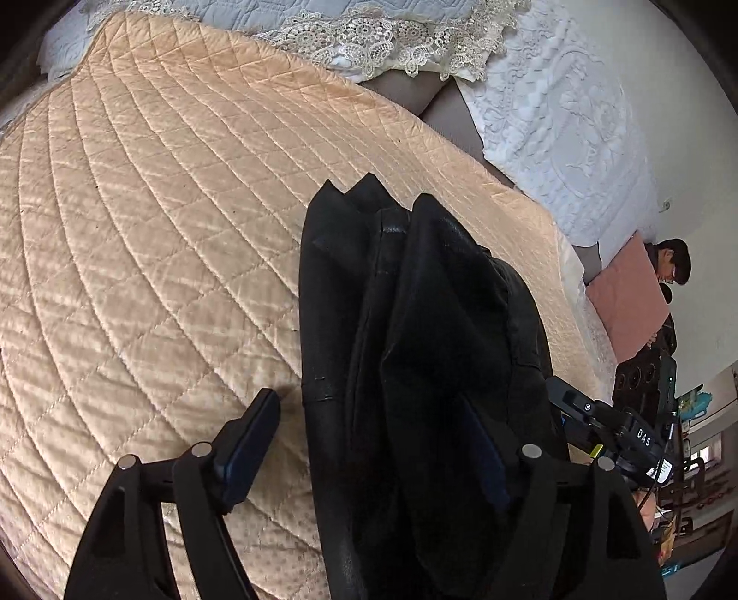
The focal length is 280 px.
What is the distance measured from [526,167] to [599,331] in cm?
59.9

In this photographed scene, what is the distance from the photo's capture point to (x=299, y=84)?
257mm

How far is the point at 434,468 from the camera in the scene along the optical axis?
3.60 inches

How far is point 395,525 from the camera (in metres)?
0.081

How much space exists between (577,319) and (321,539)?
606mm

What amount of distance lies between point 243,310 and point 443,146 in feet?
1.333

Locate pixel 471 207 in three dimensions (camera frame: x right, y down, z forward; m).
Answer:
(0.158, -0.162, 0.380)

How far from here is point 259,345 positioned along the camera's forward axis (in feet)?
0.398

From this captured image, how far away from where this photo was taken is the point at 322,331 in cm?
12.1

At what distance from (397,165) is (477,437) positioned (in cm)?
31.0

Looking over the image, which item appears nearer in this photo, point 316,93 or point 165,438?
point 165,438

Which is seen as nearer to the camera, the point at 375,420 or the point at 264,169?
the point at 375,420

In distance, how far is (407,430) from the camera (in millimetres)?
97

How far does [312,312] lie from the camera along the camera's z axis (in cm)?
12.8

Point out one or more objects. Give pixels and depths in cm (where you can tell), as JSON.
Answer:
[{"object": "peach quilted bedspread", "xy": [152, 231], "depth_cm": 11.2}, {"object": "white embossed pillow", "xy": [568, 125], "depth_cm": 36.5}, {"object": "black leather garment", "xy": [415, 346], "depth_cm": 10.4}, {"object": "pink cushion", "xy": [623, 296]}]

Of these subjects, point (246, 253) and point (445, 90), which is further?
point (445, 90)

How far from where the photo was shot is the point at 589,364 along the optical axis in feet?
1.306

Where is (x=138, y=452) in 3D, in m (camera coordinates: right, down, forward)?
(-0.083, 0.050, 0.070)
